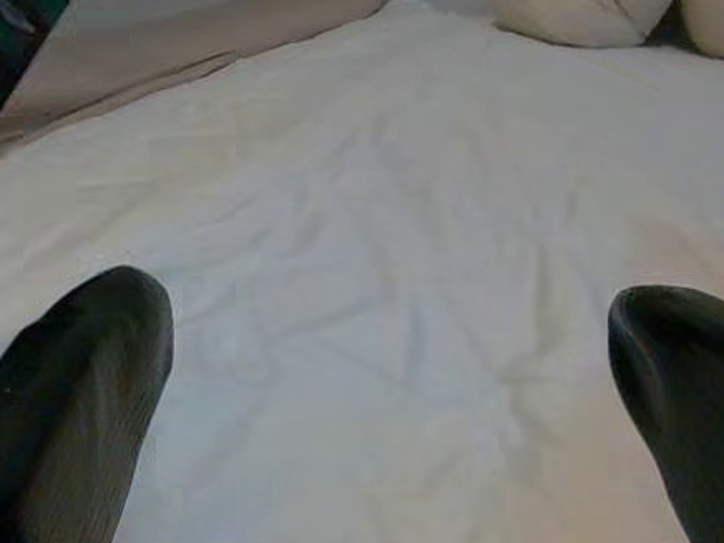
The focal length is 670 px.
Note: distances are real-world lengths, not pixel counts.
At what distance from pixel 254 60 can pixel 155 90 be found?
0.15 meters

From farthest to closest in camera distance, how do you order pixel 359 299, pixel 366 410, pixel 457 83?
pixel 457 83
pixel 359 299
pixel 366 410

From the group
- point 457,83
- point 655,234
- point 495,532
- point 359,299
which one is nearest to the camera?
point 495,532

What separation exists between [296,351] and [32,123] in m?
0.42

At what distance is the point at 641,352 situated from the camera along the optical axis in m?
0.10

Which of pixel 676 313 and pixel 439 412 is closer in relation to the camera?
pixel 676 313

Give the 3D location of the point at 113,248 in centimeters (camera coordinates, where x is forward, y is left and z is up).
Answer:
(42.3, 15.9, 1.5)

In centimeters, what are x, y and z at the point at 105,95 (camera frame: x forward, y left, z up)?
(69.2, 27.2, 18.5)

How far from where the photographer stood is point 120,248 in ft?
1.39

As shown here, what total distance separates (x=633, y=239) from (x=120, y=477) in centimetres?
45.4

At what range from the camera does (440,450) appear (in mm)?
299

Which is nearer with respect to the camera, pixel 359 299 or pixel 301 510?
pixel 301 510

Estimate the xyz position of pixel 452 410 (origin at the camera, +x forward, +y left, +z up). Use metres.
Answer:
(0.320, -0.042, -0.066)

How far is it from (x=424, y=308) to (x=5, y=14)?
252mm

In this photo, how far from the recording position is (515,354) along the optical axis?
0.36 m

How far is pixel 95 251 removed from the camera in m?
0.42

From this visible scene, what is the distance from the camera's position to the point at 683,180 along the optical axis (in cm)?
57.8

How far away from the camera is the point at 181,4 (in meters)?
0.78

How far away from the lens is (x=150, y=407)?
0.310 feet

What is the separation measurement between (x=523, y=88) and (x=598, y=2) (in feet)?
1.16

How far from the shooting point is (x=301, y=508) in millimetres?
269

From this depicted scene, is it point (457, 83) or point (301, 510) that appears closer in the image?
point (301, 510)

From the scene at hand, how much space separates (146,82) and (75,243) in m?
0.36
